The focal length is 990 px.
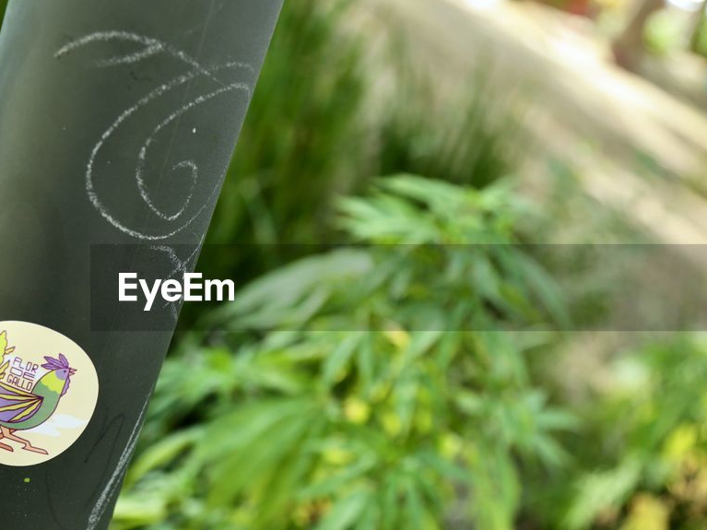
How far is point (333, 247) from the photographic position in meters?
2.73

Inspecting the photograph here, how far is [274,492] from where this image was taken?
1.43 metres

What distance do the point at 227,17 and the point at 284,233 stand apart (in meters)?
2.13

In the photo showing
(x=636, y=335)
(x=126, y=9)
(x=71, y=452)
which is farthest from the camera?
(x=636, y=335)

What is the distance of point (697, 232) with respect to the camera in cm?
577

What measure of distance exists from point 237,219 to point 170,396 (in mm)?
956

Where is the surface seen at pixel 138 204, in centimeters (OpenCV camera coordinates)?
(-12, -3, 56)

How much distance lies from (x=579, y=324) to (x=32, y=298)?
310 centimetres

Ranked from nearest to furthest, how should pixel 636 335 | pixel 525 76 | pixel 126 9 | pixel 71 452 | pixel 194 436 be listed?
pixel 126 9, pixel 71 452, pixel 194 436, pixel 636 335, pixel 525 76

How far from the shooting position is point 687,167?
714 cm

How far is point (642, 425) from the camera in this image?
2859 millimetres

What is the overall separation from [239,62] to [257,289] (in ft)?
3.80

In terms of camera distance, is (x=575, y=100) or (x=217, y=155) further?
(x=575, y=100)

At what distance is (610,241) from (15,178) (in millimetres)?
3294

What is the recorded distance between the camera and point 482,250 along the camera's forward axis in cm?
153

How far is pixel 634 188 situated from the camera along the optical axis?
4.62 metres

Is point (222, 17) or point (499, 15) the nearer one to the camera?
point (222, 17)

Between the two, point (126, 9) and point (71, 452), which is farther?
point (71, 452)

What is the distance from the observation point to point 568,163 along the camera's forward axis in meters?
4.03

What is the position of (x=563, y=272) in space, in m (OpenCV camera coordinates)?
(0.72, 0.03, 3.51)

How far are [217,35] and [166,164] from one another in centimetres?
8

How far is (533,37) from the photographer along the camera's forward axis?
8.66 meters

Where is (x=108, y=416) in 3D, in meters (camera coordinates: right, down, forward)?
(-0.15, 0.10, 0.61)
